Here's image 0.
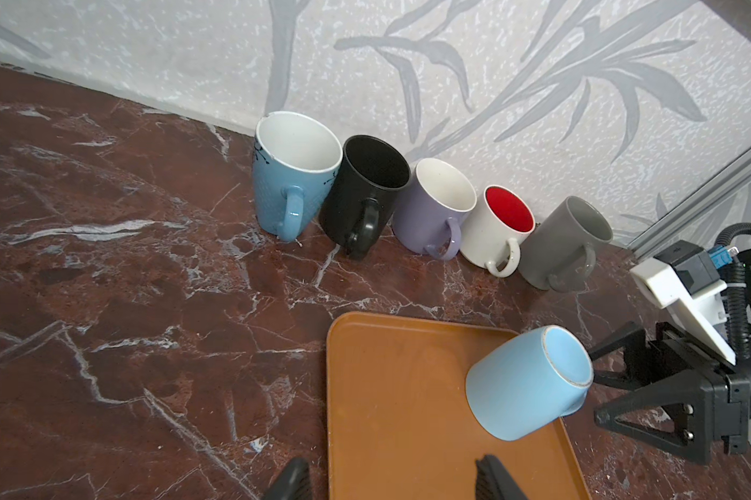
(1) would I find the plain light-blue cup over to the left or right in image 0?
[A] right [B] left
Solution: A
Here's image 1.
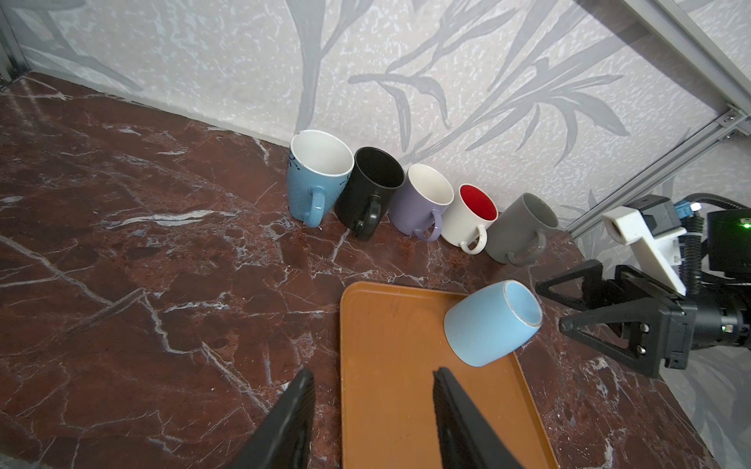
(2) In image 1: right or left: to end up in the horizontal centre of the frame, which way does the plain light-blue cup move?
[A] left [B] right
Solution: A
